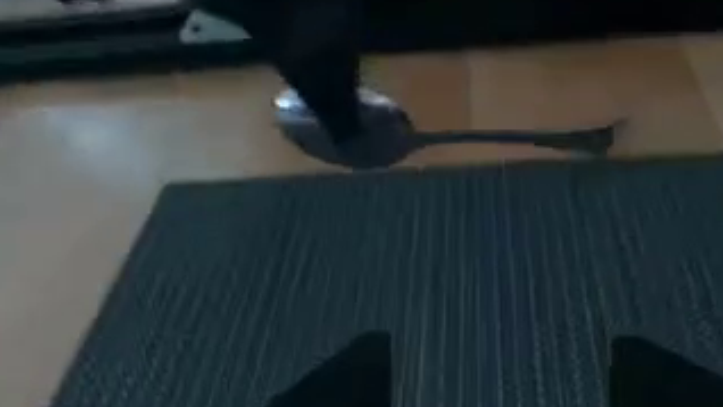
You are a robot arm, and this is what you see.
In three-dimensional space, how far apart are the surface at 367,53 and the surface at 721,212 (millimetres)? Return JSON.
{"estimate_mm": 264}
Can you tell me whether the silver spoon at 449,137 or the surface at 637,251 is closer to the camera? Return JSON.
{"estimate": "surface at 637,251"}
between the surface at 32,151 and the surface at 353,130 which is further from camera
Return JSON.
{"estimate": "surface at 32,151"}
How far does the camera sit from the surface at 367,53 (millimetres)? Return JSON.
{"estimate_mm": 503}
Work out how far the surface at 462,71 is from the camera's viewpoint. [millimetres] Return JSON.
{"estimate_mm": 460}
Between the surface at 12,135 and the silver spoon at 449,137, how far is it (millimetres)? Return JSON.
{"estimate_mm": 276}
